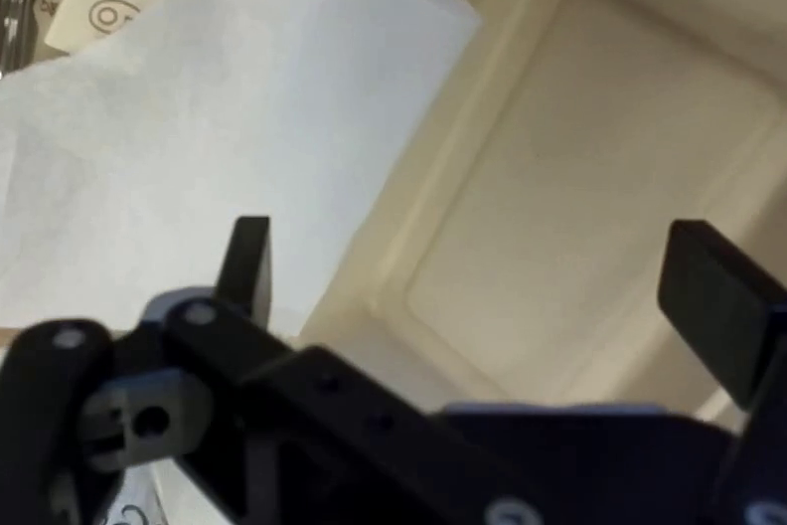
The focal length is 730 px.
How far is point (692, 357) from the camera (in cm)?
24.1
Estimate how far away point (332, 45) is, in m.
0.24
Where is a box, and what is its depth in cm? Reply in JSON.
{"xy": [610, 178], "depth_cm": 26.2}
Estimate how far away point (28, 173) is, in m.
0.24
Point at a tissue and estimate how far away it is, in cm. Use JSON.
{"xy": [183, 107], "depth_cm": 24.8}
